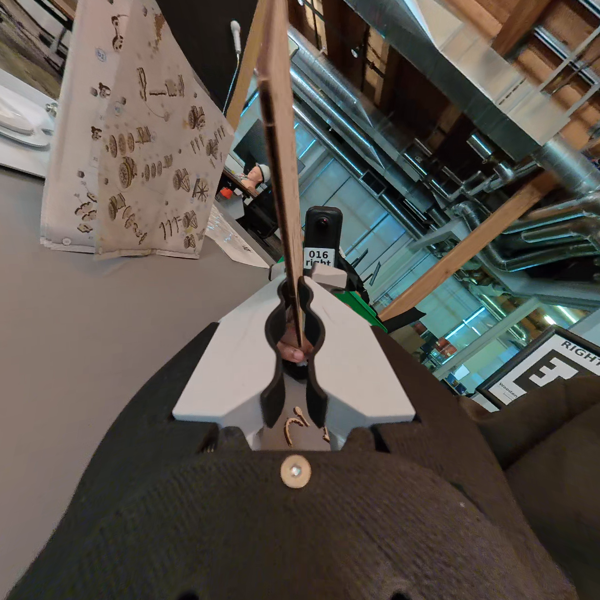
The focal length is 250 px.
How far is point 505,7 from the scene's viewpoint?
2266mm

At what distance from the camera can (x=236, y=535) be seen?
0.04m

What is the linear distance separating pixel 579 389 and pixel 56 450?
0.48m

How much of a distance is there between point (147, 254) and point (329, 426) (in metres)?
0.25

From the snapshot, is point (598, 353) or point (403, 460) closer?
point (403, 460)

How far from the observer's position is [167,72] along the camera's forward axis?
0.19 metres

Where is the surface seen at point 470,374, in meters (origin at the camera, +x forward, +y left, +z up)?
(4.659, -3.149, -1.379)

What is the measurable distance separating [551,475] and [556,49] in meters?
3.55

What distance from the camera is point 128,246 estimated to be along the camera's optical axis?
8.36 inches

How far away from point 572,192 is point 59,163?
3308mm

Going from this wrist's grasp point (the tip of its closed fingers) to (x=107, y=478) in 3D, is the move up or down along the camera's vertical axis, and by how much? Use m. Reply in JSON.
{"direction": "down", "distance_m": 0.052}

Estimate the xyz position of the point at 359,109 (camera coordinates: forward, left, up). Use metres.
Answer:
(4.303, -1.012, 3.256)

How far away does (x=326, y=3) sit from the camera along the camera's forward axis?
3454mm

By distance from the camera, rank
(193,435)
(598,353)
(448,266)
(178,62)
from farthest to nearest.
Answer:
(448,266), (598,353), (178,62), (193,435)

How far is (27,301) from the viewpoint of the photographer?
13.2cm

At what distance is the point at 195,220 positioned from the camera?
301 millimetres

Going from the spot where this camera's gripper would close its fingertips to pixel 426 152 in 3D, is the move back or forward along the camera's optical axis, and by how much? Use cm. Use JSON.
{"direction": "forward", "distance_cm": 384.0}

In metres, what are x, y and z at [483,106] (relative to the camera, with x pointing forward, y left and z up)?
(2.137, -1.556, 1.644)

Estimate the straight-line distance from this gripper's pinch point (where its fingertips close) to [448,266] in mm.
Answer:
3067

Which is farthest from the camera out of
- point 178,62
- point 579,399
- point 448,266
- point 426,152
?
point 426,152

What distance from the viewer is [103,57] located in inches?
6.11

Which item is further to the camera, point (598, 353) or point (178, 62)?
point (598, 353)

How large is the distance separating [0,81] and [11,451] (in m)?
0.43

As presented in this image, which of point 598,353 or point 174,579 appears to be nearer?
point 174,579

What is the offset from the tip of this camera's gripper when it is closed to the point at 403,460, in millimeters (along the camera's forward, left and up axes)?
(-100, -22, -48)

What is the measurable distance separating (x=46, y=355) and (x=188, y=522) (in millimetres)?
128

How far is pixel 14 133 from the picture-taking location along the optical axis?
0.713 feet
